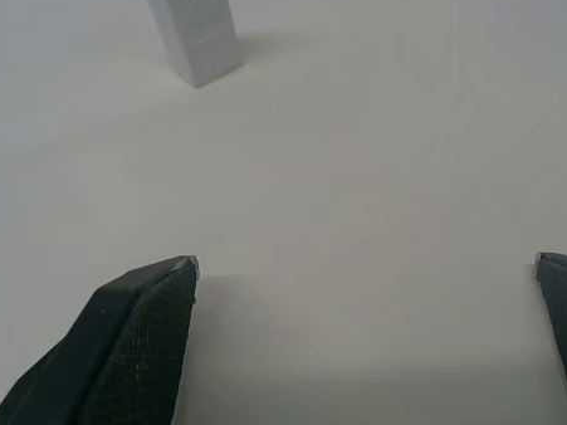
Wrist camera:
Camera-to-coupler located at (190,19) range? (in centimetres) 14.5
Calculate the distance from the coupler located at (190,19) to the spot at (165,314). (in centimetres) 9.5
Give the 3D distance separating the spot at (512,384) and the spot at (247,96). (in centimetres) 10.9
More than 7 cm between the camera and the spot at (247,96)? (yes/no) yes
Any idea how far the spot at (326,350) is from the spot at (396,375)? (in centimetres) 1.4
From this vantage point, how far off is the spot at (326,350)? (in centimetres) 9.4
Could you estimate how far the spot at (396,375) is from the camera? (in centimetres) 9.0
